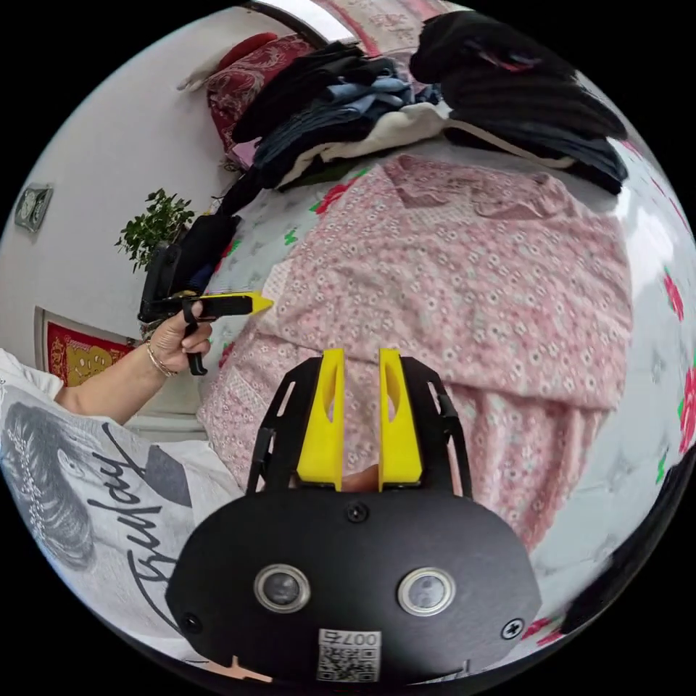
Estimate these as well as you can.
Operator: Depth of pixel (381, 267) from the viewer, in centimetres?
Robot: approx. 24.2 cm
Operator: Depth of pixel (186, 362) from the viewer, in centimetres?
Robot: approx. 24.5 cm
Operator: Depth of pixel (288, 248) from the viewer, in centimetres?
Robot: approx. 38.2 cm
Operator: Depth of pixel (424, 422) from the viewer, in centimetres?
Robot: approx. 7.3 cm
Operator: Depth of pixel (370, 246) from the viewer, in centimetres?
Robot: approx. 25.8 cm
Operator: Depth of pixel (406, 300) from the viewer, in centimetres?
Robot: approx. 21.6 cm
